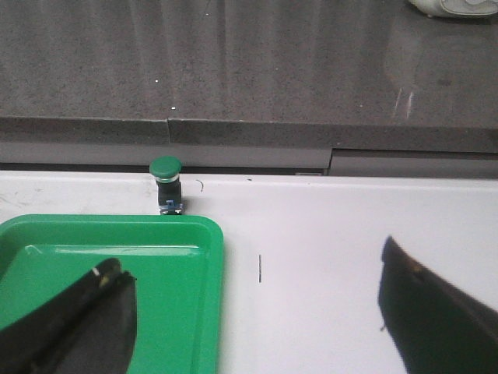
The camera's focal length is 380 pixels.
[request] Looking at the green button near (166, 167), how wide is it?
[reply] 3.8 cm
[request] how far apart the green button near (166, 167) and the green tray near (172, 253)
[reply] 10.2 cm
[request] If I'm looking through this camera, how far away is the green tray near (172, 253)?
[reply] 45.0 cm
